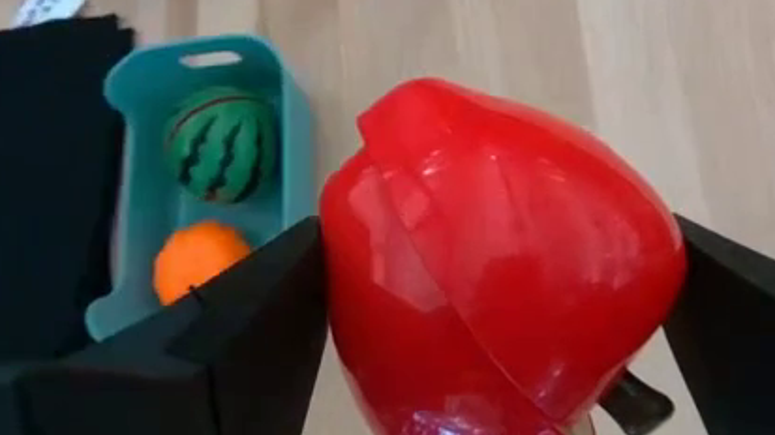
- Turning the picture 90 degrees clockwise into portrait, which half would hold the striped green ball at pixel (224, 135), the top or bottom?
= top
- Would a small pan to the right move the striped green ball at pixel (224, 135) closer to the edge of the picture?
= yes
